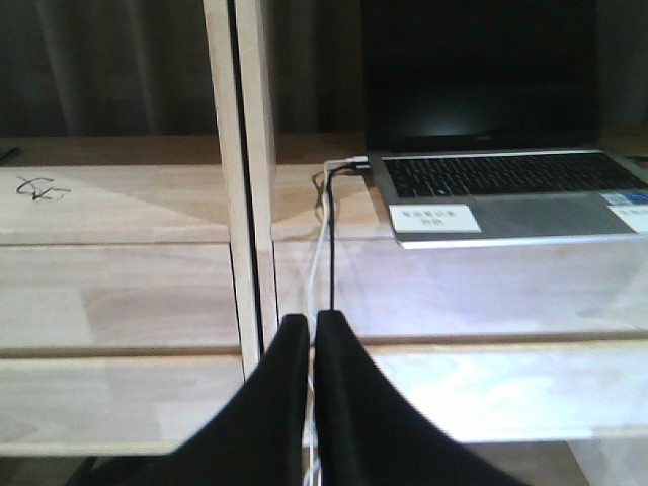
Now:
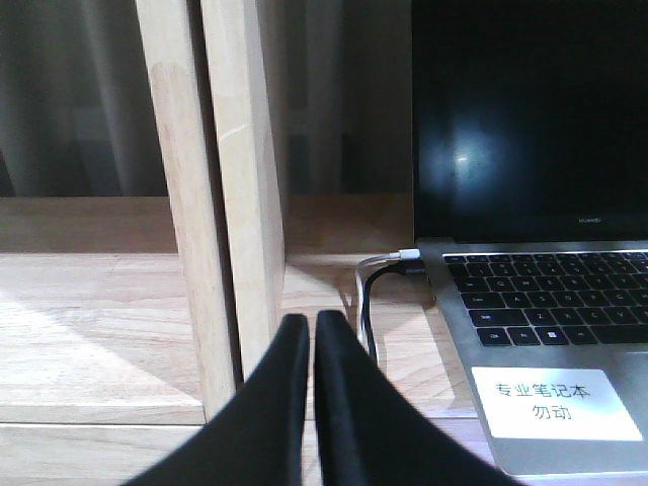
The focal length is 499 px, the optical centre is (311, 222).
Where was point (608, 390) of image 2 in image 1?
[466, 212]
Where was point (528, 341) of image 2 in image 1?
[426, 195]
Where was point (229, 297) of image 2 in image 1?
[244, 154]
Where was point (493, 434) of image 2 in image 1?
[396, 229]
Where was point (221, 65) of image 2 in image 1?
[242, 13]
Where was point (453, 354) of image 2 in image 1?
[381, 205]
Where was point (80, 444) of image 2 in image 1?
[152, 258]
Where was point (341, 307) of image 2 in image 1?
[314, 188]
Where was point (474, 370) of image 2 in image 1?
[390, 206]
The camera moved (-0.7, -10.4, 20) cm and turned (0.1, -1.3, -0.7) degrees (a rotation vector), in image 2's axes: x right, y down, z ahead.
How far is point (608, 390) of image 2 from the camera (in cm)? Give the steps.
Match in image 1: (466, 212)
Lens distortion: small
Without the rotation = (466, 212) rotated by (-0.1, 1.3, 0.7) degrees = (479, 215)
Disparity in y = 215 − 390 = -175 px
Pixels from centre = 215 − 222 = -7 px
Depth = (focal length × move down − pixels from centre × move ahead) / disparity = (499 × (-10.4) − (-7) × 20) / (-175) = (-5189.6 − (-140)) / (-175) = -5049.6 / (-175) = 28.9 cm
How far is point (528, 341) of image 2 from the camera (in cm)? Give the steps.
Match in image 1: (426, 195)
Lens distortion: small
Without the rotation = (426, 195) rotated by (-0.1, 1.3, 0.7) degrees = (438, 197)
Disparity in y = 197 − 341 = -144 px
Pixels from centre = 197 − 222 = -25 px
Depth = (focal length × move down − pixels from centre × move ahead) / disparity = (499 × (-10.4) − (-25) × 20) / (-144) = (-5189.6 − (-500)) / (-144) = -4689.6 / (-144) = 32.6 cm
